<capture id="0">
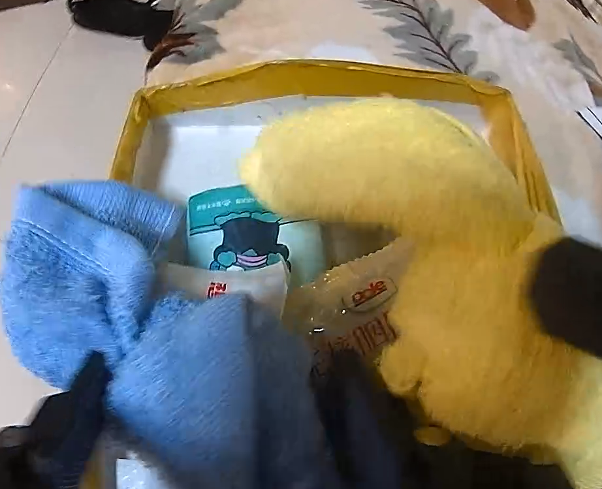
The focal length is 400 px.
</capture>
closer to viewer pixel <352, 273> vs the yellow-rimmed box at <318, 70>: pixel <352, 273>
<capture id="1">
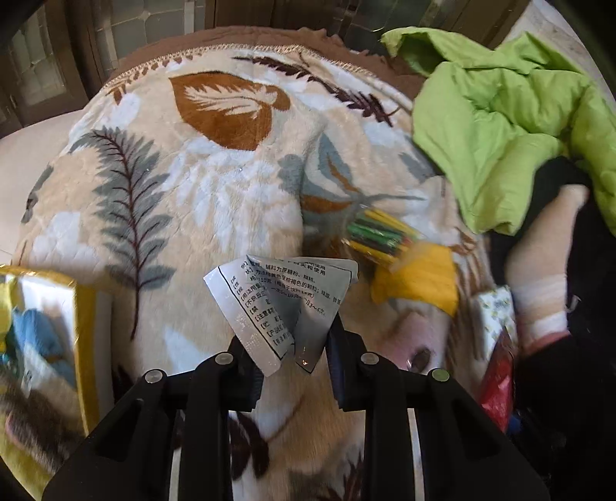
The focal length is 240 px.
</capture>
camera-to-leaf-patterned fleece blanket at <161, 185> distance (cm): 16.2
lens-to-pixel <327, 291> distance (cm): 10.6
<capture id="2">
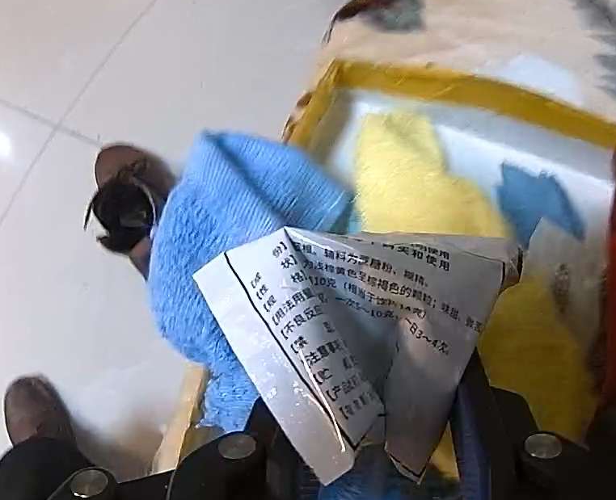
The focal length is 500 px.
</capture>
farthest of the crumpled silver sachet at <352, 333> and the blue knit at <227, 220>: blue knit
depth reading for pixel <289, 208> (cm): 18.7
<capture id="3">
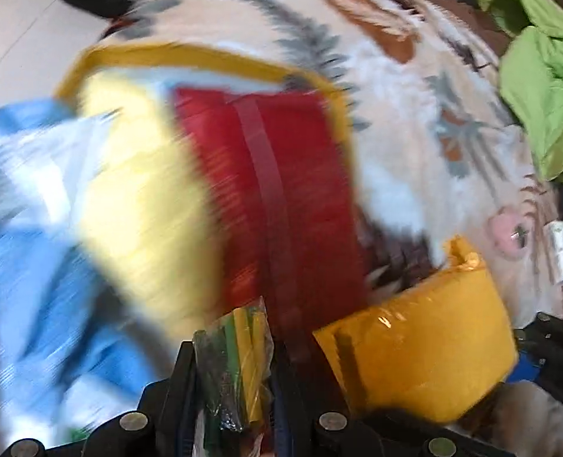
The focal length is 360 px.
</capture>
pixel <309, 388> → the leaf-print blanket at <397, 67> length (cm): 35.4
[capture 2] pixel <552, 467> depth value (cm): 6.8
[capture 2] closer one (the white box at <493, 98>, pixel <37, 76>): white box at <493, 98>
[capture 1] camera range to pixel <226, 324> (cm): 14.1
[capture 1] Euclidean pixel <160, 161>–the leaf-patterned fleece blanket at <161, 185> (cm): 2.4
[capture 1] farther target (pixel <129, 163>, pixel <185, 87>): pixel <185, 87>
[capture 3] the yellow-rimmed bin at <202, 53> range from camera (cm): 21.9
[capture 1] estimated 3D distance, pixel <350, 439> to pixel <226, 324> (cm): 12.9
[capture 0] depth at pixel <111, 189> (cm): 14.4
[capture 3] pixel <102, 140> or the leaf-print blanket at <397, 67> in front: pixel <102, 140>
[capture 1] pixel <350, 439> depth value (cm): 13.5
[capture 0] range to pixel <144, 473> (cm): 12.9
